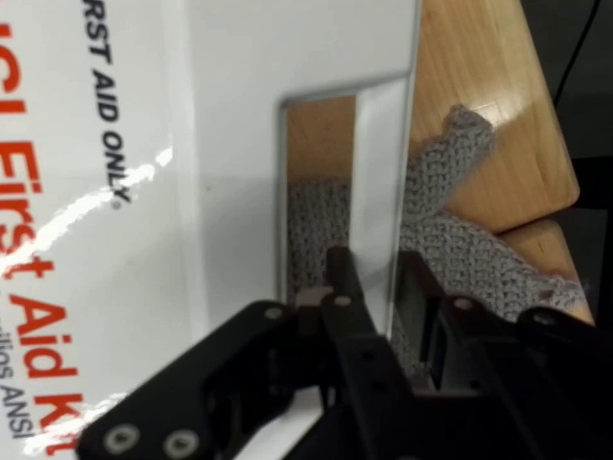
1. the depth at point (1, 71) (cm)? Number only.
12.8
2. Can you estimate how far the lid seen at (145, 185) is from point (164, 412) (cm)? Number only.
7.7
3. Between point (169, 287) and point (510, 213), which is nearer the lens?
point (169, 287)
